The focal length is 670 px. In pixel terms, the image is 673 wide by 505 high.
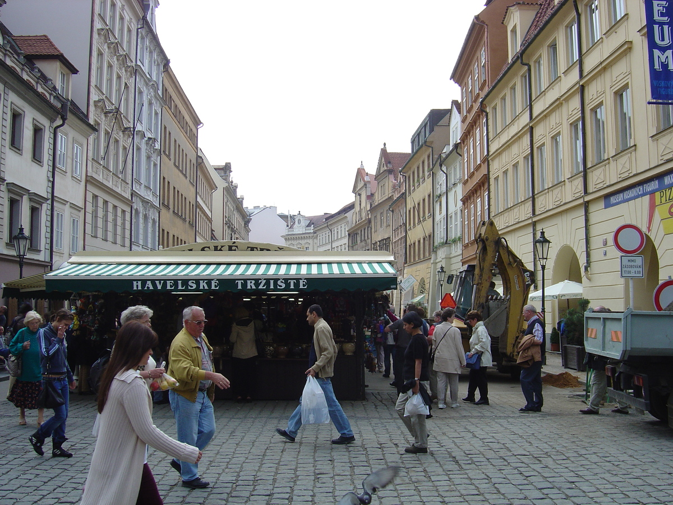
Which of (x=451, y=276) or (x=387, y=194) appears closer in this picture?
(x=451, y=276)

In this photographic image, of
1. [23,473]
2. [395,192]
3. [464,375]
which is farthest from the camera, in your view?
[395,192]

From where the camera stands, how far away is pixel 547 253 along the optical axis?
22.3m

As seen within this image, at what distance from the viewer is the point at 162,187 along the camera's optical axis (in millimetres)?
49281

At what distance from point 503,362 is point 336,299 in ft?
16.0

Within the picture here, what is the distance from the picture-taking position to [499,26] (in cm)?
3444

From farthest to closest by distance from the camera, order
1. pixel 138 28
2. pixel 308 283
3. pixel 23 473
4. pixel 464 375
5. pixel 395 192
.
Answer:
pixel 395 192 → pixel 138 28 → pixel 464 375 → pixel 308 283 → pixel 23 473

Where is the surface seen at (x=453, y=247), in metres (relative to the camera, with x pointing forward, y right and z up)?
(43.69, 7.65, 0.31)

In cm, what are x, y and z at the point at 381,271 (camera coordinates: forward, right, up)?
(1280, 87, -37)

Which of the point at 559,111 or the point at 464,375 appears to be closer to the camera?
the point at 464,375

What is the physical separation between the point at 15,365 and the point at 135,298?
228 inches

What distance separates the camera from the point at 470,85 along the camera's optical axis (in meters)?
39.9

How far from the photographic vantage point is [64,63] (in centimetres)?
2870

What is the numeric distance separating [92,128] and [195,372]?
2841cm

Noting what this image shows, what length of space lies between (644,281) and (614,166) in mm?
3517

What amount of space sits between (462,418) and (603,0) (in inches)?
597

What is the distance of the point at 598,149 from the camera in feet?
69.8

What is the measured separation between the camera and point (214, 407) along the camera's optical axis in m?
12.6

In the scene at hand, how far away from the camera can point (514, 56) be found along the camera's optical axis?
28.6 m

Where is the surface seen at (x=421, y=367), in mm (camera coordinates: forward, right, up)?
(8375, 1066, -1439)

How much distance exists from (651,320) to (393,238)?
6061 centimetres

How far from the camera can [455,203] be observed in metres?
44.1

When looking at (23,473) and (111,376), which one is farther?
(23,473)
